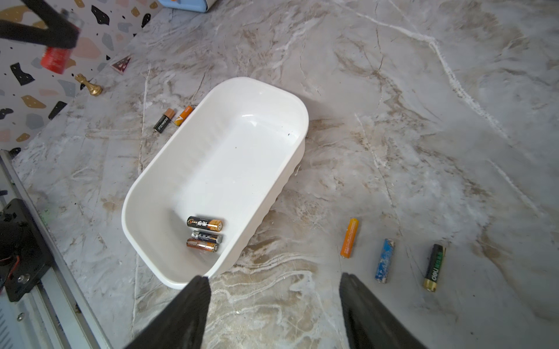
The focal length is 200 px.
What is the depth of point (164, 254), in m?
0.233
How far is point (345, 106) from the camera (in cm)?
30.2
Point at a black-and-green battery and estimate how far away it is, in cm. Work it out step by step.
Position in the image: (434, 268)
Edge pixels: (428, 290), (439, 244)
Span in pixels = √((439 − 428)² + (290 − 244)²) = 47 px
Actual span ≈ 4.4 cm
Distance from the camera = focal length × actual span / span in pixels = 200 × 4.4 / 47 = 18.7 cm
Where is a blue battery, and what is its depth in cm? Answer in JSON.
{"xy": [385, 261], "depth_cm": 20.6}
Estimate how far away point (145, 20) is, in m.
0.612
